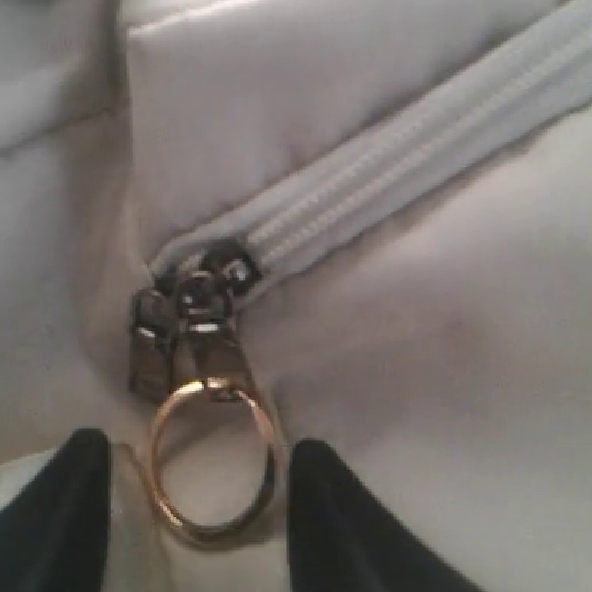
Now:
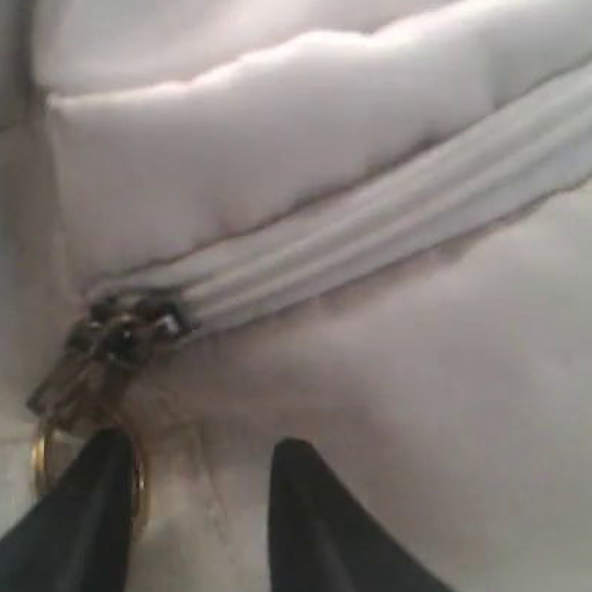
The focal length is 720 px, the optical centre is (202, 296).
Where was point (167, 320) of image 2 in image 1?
[237, 264]
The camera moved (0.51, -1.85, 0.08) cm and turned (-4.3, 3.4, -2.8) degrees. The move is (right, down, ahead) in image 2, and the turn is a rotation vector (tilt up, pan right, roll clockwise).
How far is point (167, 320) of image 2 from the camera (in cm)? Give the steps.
In image 1: (237, 264)
Lens distortion: small
Corrected for the turn = (237, 264) rotated by (4.3, -3.4, 2.8) degrees = (197, 210)
Disparity in y = 210 − 320 = -110 px
Pixels from centre = 210 − 296 = -86 px
Depth = (focal length × move down − pixels from centre × move ahead) ÷ disparity = (720 × (-1.85) − (-86) × 0.08) ÷ (-110) = (-1332 − (-6.88)) ÷ (-110) = -1325.12 ÷ (-110) = 12.0 cm
